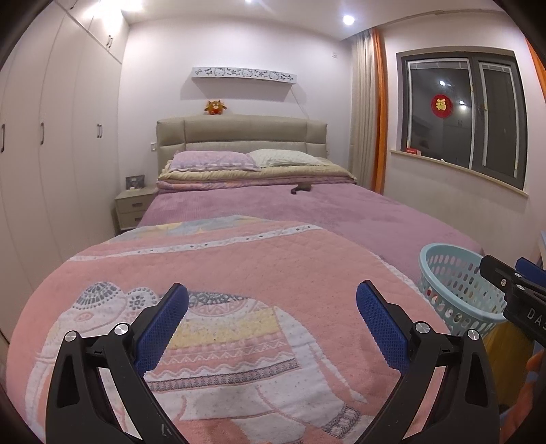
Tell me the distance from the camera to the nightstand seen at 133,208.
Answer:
169 centimetres.
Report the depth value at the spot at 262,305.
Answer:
21 centimetres.
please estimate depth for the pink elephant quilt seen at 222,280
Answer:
25 centimetres.
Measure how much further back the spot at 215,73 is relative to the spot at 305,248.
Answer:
139 centimetres.
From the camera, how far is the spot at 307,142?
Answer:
226 centimetres.
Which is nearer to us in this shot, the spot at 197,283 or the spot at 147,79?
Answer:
The spot at 197,283.
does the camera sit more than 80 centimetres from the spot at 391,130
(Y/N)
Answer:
Y.
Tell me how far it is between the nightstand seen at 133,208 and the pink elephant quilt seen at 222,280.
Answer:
195 centimetres.
